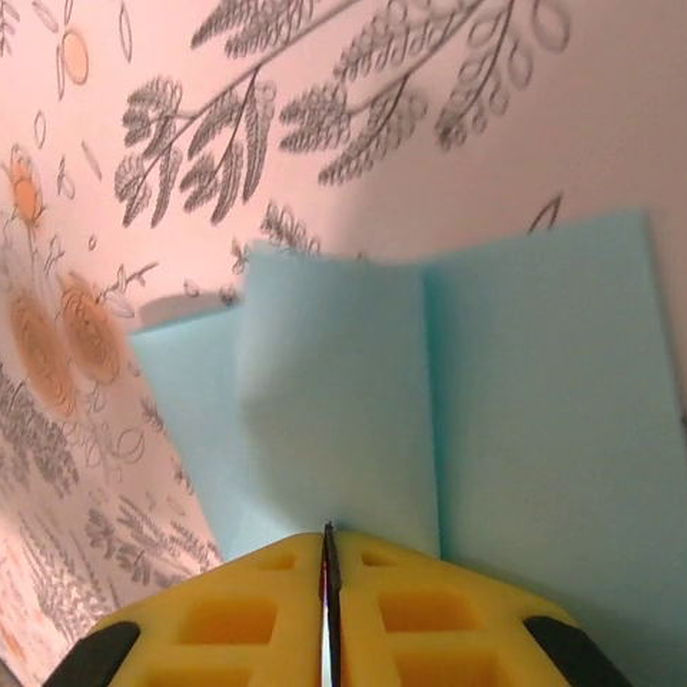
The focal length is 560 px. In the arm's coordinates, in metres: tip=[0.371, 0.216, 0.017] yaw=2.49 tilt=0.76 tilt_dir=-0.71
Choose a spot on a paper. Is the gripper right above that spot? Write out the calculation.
Paper: pixel (518, 415)
Where the gripper would land: (347, 541)
Gap right in the picture ≈ 0.027 m
Gap up in the picture ≈ 0.034 m
Picture right, in the arm's axes = (cos(yaw), sin(yaw)) = (cos(2.49), sin(2.49)) = (-0.795, 0.606)
Picture up, in the arm's axes = (-sin(yaw), cos(yaw)) = (-0.606, -0.795)
Move = gap right * picture right + gap up * picture up = 0.027 * (-0.795, 0.606) + 0.034 * (-0.606, -0.795) = (-0.042, -0.011) m
Goal = tip + move = (0.371, 0.216) + (-0.042, -0.011) = (0.329, 0.205) m
Distance to move = sqrt((-0.042)^2 + (-0.011)^2) = 0.043 m
Lined up (within 0.02 m)? 0.043 >= 0.02, so no
